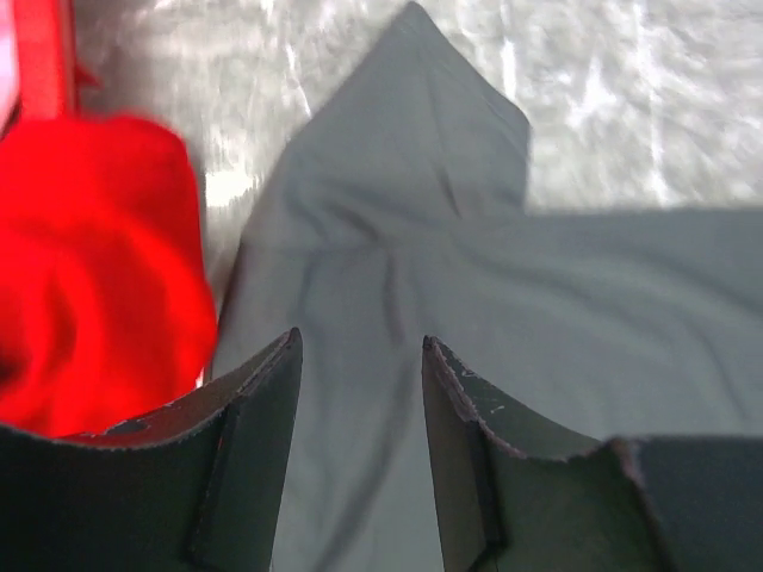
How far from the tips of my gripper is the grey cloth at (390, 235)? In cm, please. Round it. approximately 14 cm
